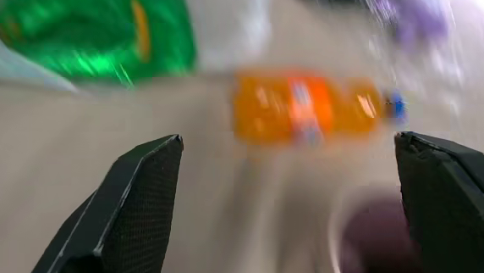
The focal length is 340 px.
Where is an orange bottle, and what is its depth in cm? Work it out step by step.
Position in the image: (297, 107)
Edge pixels: (319, 76), (319, 141)
Size in pixels = 141 − 76 = 65 px
Physical size ≈ 5.5 cm
Depth = focal length × physical size / size in pixels = 340 × 5.5 / 65 = 28.8 cm
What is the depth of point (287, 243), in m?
0.238
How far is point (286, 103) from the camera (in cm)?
26.7
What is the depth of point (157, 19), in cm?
27.7
